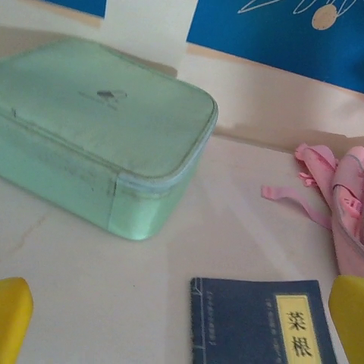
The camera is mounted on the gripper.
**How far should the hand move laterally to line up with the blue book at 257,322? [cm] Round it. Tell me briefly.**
Should be 8 cm to the right.

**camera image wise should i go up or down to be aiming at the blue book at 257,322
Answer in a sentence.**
The gripper should go down.

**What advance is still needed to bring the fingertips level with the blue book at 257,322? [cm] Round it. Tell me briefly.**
Approx. 13 cm.

